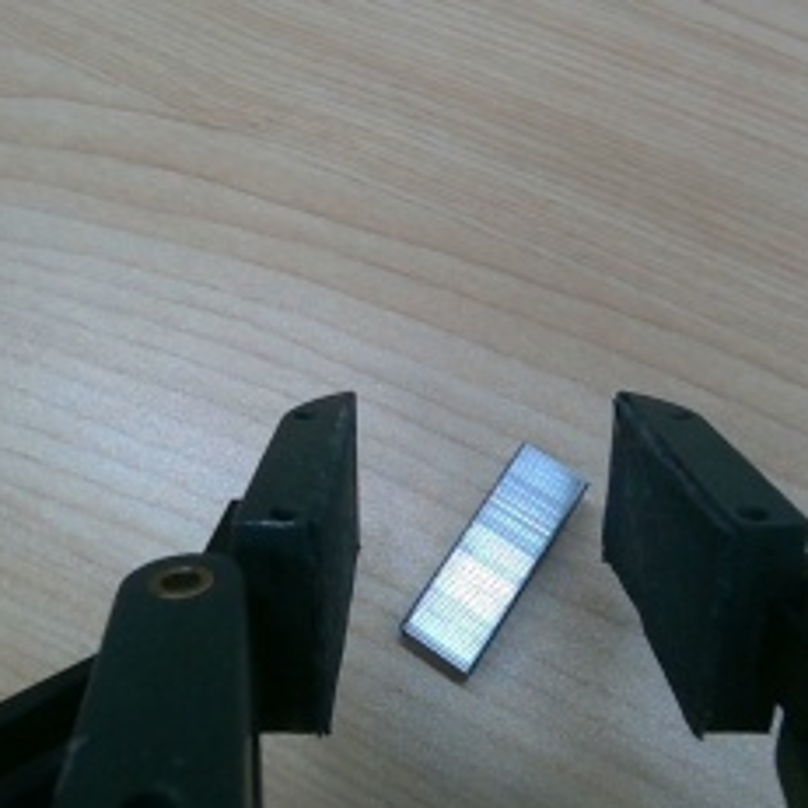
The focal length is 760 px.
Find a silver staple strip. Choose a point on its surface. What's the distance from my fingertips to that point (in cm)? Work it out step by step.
Where the fingertips would meet: at (481, 463), depth ≈ 11.2 cm
Silver staple strip: at (477, 585), depth ≈ 11.3 cm
Forward = object depth − fingertip depth = 11.3 − 11.2 = 0.1 cm
Right of the fingertips ≈ 0.0 cm
Down from the fingertips ≈ 1.8 cm
Straight-line distance = √(forward² + right² + down²) = √(0.1² + 0.0² + 1.8²) = 1.8 cm
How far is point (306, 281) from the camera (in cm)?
14.5
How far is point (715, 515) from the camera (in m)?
0.07
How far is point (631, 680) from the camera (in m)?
0.12
